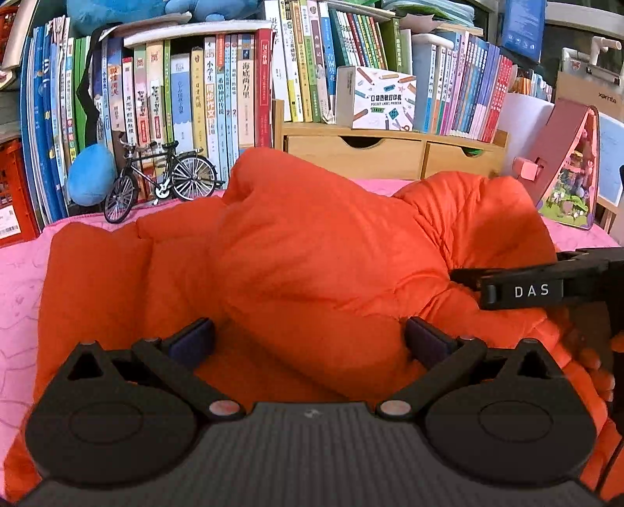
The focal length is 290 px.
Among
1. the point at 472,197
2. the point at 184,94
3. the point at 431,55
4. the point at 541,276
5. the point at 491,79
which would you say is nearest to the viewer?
the point at 541,276

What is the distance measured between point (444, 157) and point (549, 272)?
1.270 ft

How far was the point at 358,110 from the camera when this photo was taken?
1.221 feet

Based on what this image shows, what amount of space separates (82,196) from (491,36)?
802mm

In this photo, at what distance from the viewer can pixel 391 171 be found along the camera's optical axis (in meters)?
0.435

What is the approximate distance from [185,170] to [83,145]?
15.3 cm

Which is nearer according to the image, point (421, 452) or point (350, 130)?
point (421, 452)

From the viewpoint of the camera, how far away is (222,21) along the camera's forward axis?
27.2cm

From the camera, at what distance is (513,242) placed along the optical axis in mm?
181

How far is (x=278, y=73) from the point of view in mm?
375

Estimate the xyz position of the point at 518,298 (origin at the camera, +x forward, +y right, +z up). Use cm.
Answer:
(13.1, 11.5, -2.6)

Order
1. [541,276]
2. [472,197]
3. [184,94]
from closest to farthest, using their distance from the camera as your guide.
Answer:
[541,276] < [472,197] < [184,94]

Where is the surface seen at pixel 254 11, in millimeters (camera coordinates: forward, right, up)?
(311, -82, 354)

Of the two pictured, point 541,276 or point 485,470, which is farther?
point 541,276

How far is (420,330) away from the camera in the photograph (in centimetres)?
11.6

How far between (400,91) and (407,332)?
388 mm

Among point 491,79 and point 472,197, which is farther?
point 491,79

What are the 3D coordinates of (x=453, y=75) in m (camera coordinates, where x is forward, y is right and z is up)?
(0.401, 0.252, 0.314)

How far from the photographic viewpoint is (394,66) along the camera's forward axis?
41.8 centimetres

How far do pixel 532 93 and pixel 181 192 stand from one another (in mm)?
683

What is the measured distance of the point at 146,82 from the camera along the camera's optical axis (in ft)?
0.941

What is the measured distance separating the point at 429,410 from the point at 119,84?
0.433 metres

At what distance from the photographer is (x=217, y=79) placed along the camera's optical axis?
1.060 ft
